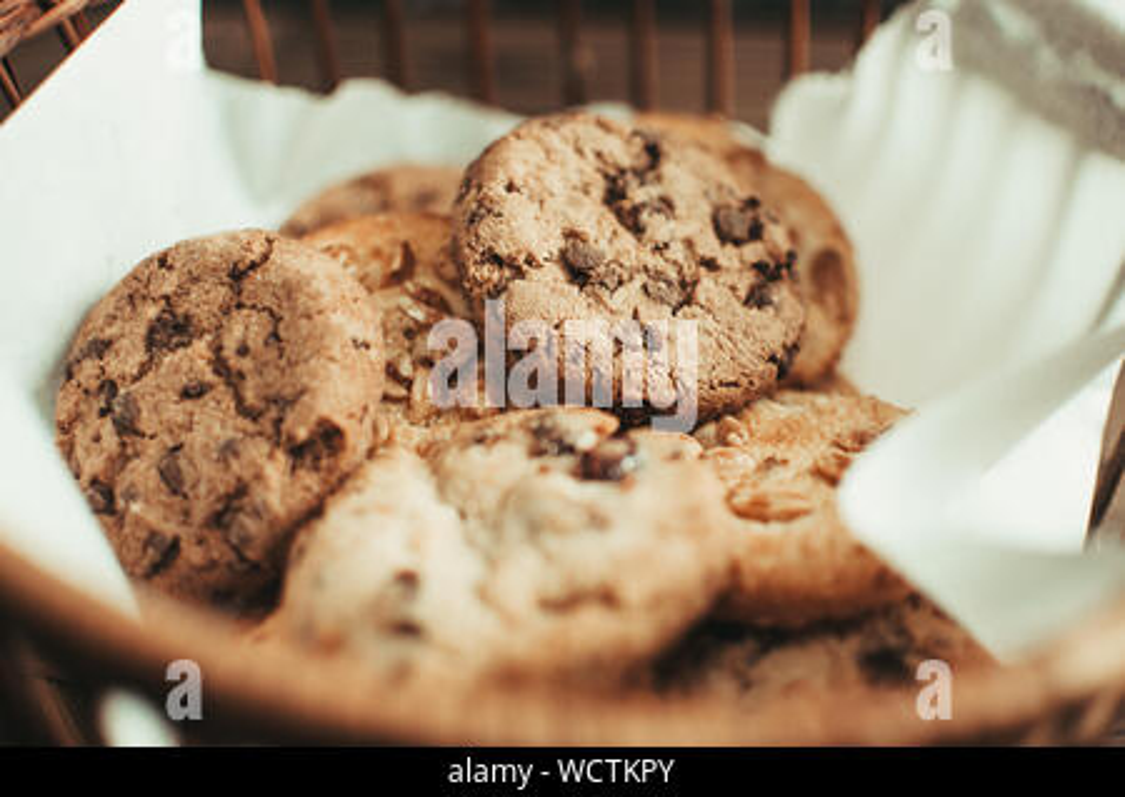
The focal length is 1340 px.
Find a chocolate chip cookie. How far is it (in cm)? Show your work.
Location: (511, 553)
Edge pixels: (286, 588), (716, 518)
Apparent size = √((716 - 286)² + (588 - 518)²) = 436 px
Physical size ≈ 7.2 cm
Depth = focal length · physical size / apparent size = 1340 · 7.2 / 436 = 22.1 cm
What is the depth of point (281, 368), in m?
0.25
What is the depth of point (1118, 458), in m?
0.27
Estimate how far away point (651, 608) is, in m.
0.22
